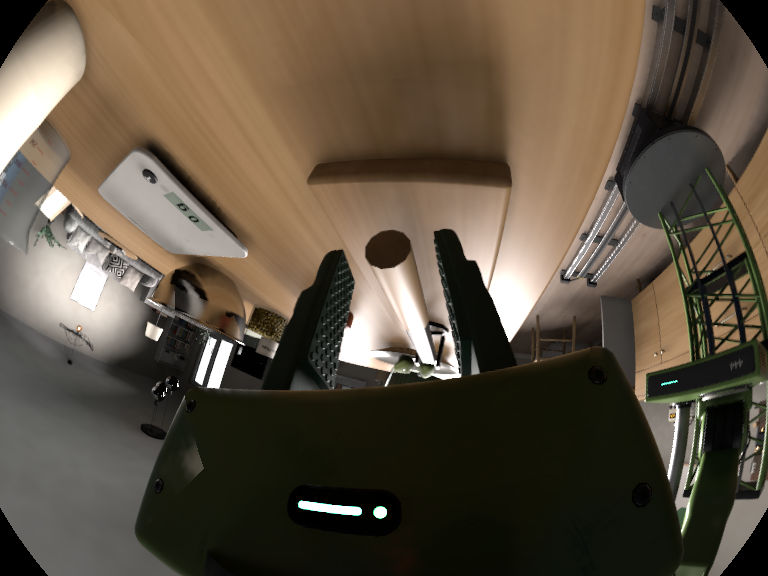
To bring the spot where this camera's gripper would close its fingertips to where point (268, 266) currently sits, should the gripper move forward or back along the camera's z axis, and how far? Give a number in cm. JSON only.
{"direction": "forward", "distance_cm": 17.7}

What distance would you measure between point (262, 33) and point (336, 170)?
8.4 cm

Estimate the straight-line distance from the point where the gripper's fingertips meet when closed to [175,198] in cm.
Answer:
20.2

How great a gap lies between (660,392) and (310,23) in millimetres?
867

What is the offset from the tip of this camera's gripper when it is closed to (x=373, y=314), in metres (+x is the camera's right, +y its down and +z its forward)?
(-0.020, 0.061, 0.247)

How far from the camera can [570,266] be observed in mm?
1446

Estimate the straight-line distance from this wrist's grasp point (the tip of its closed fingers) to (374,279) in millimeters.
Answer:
91

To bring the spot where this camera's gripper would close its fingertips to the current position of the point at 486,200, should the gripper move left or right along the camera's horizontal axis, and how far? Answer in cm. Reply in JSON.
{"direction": "right", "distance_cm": 4.5}

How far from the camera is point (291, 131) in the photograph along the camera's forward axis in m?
0.124

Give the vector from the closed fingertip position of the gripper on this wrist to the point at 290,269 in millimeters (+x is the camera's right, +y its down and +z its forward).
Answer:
(-119, -1, 167)

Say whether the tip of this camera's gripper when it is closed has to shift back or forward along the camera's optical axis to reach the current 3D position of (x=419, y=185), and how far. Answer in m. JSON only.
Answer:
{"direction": "back", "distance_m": 0.023}

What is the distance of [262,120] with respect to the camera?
118 millimetres

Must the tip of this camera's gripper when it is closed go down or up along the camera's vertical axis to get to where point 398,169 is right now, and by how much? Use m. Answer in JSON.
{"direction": "up", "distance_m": 0.036}

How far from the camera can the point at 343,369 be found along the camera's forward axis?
13.867 ft

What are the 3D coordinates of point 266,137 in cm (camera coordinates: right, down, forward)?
(-7.0, -8.9, 13.0)

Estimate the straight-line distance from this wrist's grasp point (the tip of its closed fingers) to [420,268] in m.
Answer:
0.056

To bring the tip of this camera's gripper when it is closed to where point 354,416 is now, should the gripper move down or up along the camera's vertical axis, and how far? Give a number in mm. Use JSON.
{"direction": "down", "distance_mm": 45}

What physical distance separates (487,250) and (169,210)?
0.951ft

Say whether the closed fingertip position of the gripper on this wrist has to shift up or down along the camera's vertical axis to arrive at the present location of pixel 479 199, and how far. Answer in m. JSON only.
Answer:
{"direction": "up", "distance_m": 0.021}

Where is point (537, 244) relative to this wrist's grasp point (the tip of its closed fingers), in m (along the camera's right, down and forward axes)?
(0.100, -0.008, 0.014)
